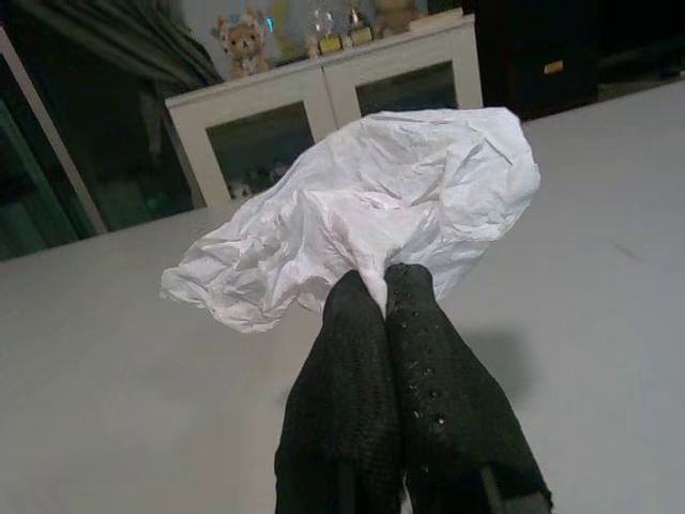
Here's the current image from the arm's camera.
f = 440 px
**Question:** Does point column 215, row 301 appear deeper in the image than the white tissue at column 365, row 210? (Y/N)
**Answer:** Y.

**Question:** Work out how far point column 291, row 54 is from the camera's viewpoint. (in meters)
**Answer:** 1.138 meters.

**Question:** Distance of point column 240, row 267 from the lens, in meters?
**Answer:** 0.137 meters.

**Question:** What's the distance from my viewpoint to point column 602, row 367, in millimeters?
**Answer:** 221 millimeters.

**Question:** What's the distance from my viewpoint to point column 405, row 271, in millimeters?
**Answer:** 99 millimeters.

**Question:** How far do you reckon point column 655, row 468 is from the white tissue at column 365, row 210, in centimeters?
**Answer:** 15.9 centimeters.

